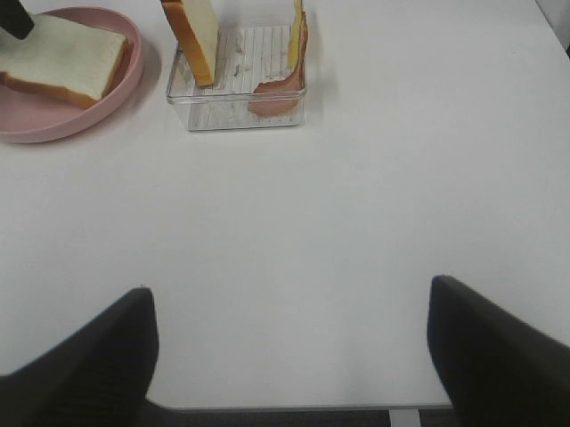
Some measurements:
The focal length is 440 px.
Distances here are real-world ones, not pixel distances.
Query: How far is point (516, 371) to point (314, 213)?
Result: I'd say 0.306 m.
Query: How far is point (169, 58) to point (103, 253)?
Result: I'd say 0.259 m.
Query: How far is point (487, 101) to point (195, 190)?
Result: I'd say 0.300 m.
Query: For this image, is point (195, 190) less than 0.3 m away from the camera? Return a boolean.
Result: false
